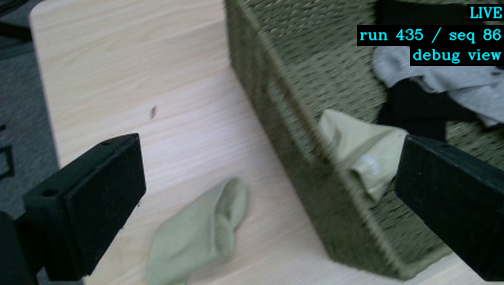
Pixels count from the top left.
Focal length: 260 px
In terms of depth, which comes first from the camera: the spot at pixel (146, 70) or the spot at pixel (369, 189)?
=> the spot at pixel (369, 189)
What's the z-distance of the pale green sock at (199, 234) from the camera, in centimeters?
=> 24.5cm
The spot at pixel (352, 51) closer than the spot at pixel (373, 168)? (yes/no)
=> no
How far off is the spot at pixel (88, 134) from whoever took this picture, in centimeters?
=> 28.9cm
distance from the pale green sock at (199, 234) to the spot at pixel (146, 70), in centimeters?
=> 20.8cm
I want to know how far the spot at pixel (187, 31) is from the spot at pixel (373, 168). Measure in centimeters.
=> 28.3cm
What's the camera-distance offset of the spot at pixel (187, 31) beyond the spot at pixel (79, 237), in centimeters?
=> 28.1cm
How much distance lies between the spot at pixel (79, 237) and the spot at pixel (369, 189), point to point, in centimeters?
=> 24.8cm
